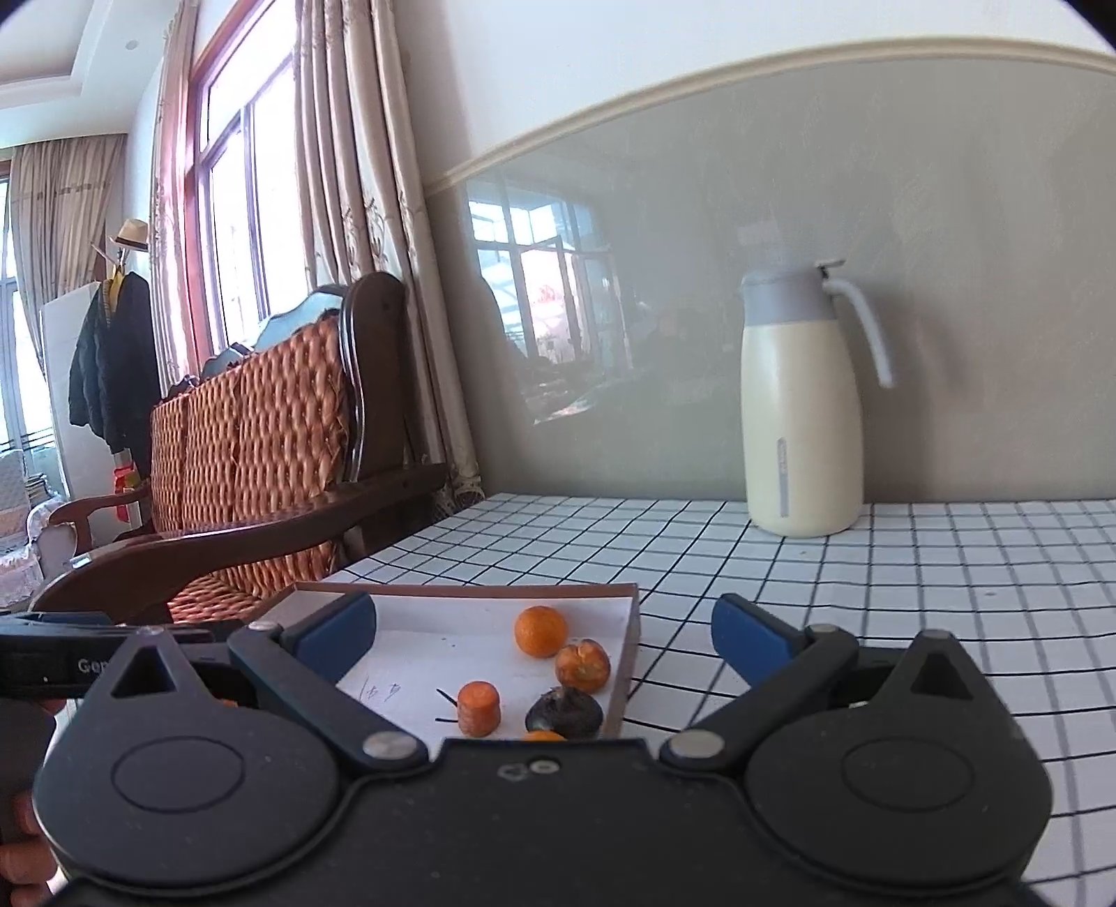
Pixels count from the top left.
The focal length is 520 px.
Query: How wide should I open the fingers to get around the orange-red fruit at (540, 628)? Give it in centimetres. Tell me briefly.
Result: Width-wise, the orange-red fruit at (540, 628) comes in at 3.9 centimeters.
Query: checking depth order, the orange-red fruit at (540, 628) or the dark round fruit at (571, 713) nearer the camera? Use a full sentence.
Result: When the orange-red fruit at (540, 628) and the dark round fruit at (571, 713) are compared by distance to the camera, the closer is the dark round fruit.
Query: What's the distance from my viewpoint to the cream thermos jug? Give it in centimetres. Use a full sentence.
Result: From the viewpoint of this photo, the cream thermos jug is 46.3 centimeters away.
